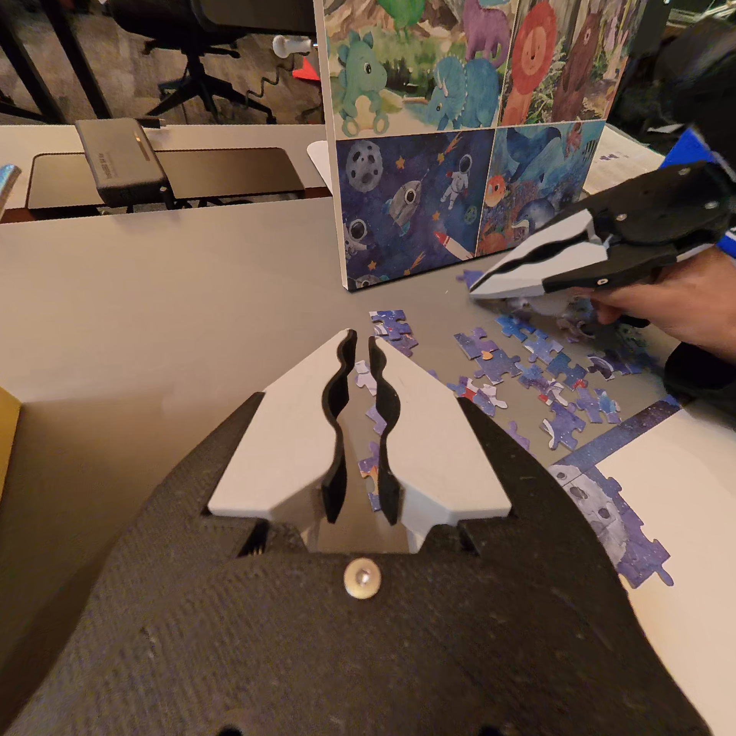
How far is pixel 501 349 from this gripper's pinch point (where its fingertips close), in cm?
16.7

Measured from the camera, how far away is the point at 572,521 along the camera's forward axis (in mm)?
62

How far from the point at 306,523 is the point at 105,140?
0.441 m

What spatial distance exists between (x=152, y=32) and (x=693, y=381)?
7.313 feet

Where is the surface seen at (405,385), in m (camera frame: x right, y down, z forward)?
(0.012, 0.006, 0.101)

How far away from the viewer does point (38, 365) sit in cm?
20.4

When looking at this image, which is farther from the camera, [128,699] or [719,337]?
[719,337]

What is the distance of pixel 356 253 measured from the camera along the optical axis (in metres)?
0.261

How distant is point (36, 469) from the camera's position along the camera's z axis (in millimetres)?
173

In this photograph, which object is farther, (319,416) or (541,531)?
(319,416)

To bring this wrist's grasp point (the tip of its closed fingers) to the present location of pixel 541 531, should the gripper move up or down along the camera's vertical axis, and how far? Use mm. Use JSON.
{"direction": "down", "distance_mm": 47}

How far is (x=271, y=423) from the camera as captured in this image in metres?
0.085

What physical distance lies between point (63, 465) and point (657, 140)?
8.641 feet

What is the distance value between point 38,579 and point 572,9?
503 millimetres

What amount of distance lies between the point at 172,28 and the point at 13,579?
2.127 m

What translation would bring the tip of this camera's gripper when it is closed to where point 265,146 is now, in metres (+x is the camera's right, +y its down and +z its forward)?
(-0.133, -0.271, 0.246)

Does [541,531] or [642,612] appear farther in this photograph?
[642,612]

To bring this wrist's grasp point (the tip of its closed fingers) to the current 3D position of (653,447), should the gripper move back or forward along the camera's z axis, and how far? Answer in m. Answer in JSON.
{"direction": "forward", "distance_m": 0.086}

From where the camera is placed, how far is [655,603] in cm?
18.2

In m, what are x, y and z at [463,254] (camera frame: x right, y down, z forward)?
(0.099, -0.118, 0.321)

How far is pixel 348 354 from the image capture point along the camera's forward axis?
125 millimetres

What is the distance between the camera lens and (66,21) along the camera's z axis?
113.3 cm

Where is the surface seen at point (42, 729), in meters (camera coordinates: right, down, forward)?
(-0.041, 0.046, 0.039)

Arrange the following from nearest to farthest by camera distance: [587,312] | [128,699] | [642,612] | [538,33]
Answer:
1. [128,699]
2. [642,612]
3. [538,33]
4. [587,312]

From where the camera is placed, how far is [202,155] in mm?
365

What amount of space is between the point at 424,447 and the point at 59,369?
25.4 centimetres

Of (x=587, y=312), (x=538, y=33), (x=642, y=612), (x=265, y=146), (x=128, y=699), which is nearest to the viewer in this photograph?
(x=128, y=699)
